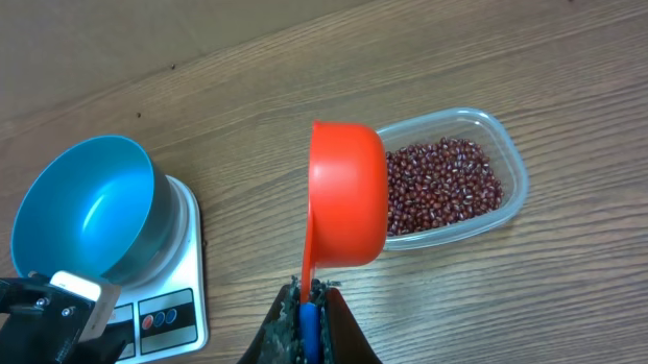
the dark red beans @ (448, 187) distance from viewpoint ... 32.3 centimeters
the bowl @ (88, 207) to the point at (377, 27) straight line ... 45.2 centimeters
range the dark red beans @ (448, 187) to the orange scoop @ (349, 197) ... 25.7 centimeters
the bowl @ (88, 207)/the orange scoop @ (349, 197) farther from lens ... the bowl
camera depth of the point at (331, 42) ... 49.8 centimeters
